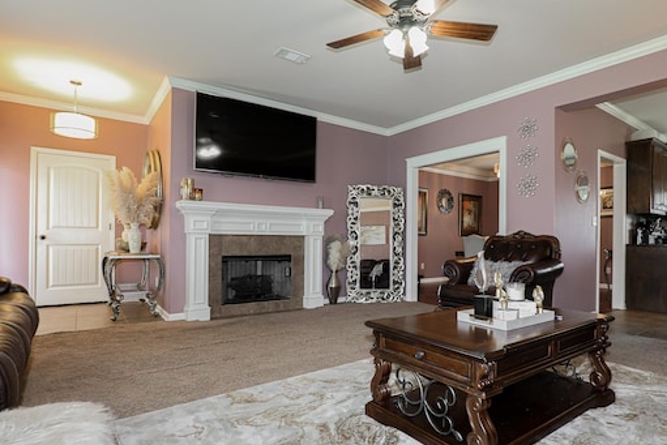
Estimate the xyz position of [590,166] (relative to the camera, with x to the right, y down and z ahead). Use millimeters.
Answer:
(3085, -669, 4400)

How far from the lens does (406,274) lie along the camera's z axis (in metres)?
5.70

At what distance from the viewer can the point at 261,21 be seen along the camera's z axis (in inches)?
127

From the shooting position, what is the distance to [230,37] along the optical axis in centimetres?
351

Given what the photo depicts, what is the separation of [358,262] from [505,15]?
3.54m

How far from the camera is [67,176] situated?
5.43 meters

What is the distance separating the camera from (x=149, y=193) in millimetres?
4590

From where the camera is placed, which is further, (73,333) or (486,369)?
(73,333)

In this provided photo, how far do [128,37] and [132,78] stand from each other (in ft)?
3.21

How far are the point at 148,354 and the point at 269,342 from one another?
92 centimetres

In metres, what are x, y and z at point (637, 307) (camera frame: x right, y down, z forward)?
(4.08, 1.14, 4.80)

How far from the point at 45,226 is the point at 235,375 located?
4.22m

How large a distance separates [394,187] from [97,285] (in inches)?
173

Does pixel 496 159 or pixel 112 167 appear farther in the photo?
pixel 496 159

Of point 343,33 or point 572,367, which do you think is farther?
point 343,33

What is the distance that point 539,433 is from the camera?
1.59 meters

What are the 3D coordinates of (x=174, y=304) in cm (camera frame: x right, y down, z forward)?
(-171, 90, 432)

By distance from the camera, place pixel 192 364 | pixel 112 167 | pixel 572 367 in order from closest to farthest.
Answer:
pixel 572 367 → pixel 192 364 → pixel 112 167

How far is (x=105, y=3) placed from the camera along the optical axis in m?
3.08

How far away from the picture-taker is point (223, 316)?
453cm

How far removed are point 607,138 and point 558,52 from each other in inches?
77.4

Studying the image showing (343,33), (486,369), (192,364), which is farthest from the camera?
(343,33)

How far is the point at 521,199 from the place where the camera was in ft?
13.7
